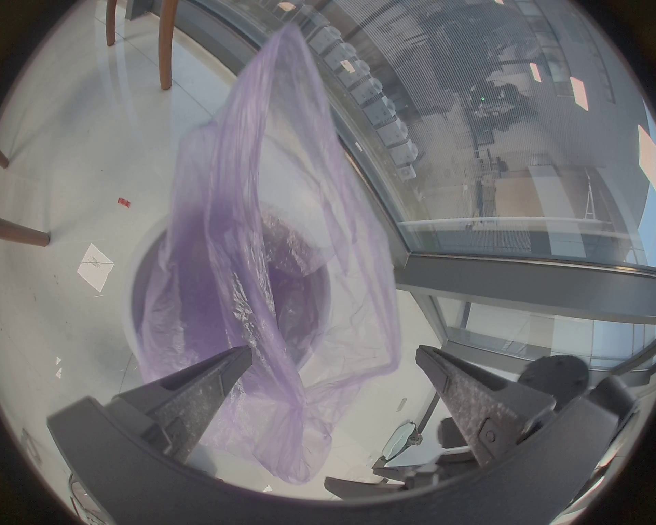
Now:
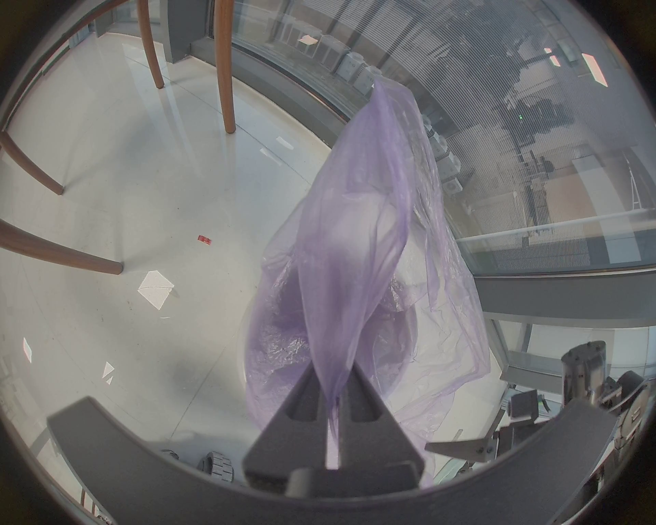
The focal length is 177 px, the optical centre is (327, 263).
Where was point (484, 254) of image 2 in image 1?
[428, 234]
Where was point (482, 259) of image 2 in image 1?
[425, 238]
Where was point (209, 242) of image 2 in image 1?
[128, 205]
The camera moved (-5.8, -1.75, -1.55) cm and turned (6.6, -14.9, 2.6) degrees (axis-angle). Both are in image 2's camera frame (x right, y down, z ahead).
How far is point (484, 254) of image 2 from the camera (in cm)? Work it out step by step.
Match in image 1: (428, 234)
Lens distortion: too large to triangulate
Estimated depth ≈ 50.7 cm
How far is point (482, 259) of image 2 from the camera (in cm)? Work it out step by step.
Match in image 1: (425, 238)
Lens distortion: too large to triangulate
Estimated depth ≈ 52.8 cm
